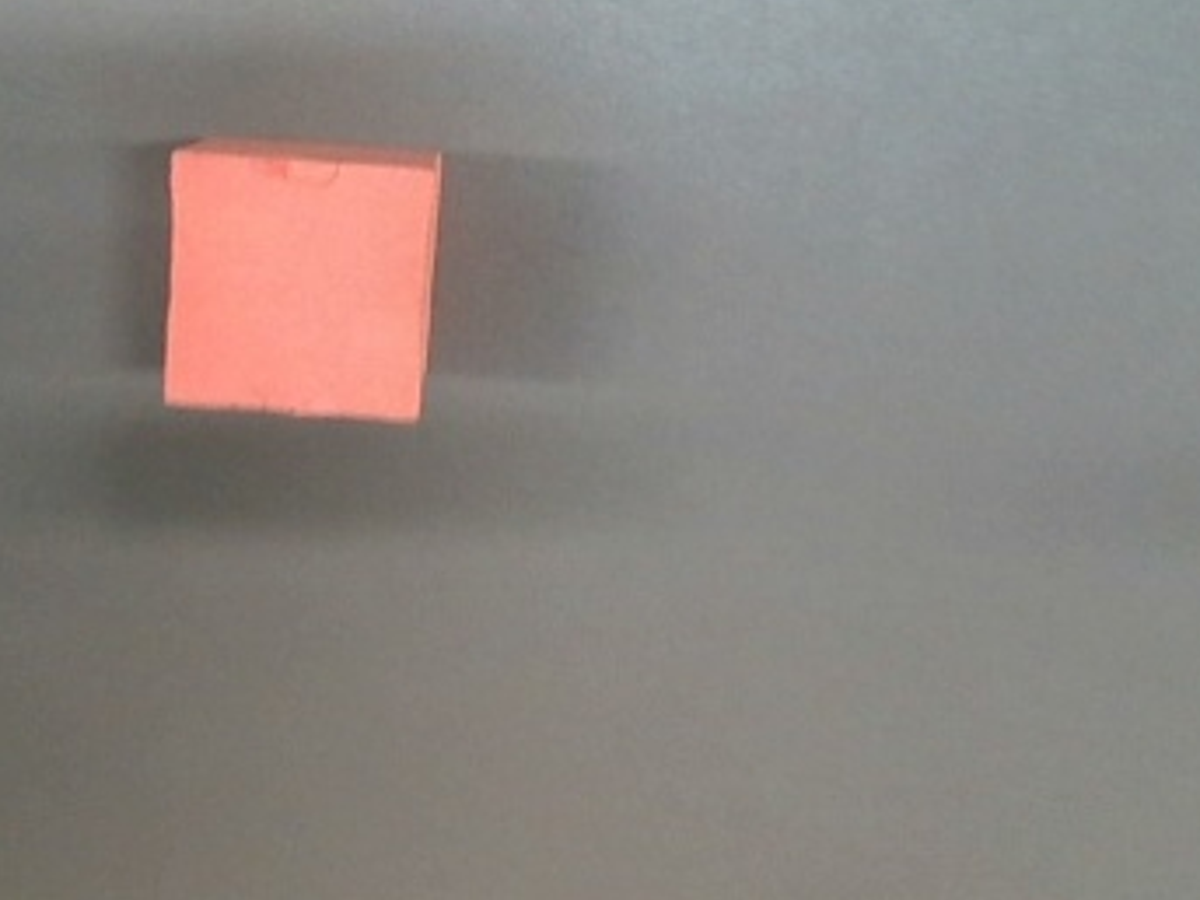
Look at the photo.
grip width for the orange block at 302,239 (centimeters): 6.2
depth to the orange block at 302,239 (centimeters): 32.0
